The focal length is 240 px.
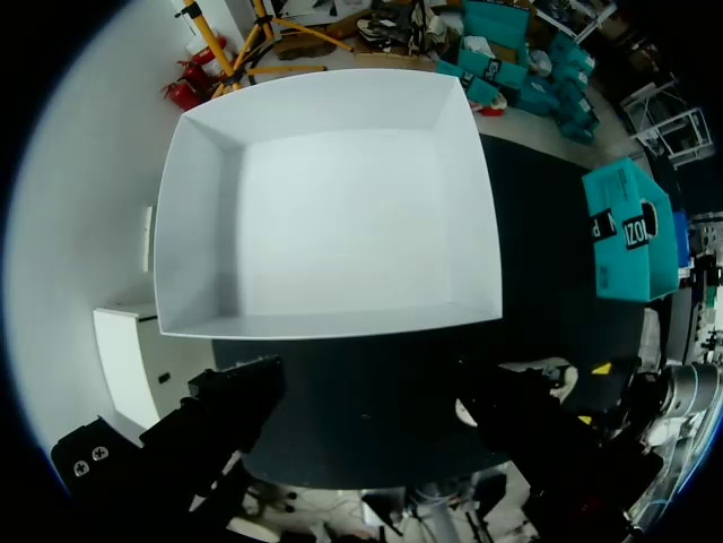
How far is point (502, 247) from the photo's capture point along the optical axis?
0.350m

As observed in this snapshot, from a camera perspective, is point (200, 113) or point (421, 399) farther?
point (421, 399)

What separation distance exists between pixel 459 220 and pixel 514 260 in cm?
14.7

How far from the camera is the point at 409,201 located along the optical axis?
0.343 metres

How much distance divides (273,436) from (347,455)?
5.45 inches

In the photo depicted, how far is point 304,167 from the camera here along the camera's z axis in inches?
13.26

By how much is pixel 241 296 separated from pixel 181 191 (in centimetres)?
18.7

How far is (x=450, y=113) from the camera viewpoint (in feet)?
0.846

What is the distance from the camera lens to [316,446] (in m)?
0.345

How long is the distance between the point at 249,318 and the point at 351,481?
0.372 metres

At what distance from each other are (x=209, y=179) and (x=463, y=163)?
378mm

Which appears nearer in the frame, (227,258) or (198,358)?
(227,258)

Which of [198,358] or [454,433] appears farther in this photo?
[198,358]

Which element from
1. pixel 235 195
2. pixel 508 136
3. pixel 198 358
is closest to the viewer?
pixel 235 195

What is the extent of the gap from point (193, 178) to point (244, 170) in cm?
9.6

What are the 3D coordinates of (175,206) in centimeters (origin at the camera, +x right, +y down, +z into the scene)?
(-25.4, -9.5, 22.8)

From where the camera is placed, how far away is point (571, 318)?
35.5 centimetres

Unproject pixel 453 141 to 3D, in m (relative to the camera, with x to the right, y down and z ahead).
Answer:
(0.115, -0.184, 0.269)

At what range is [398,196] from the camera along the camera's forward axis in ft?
1.122

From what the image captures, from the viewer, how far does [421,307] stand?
1.119ft

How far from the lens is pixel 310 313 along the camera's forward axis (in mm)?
340

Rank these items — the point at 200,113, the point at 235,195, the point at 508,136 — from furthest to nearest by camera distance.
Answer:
the point at 508,136 → the point at 235,195 → the point at 200,113

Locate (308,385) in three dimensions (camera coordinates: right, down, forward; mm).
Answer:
(-93, 168, 343)
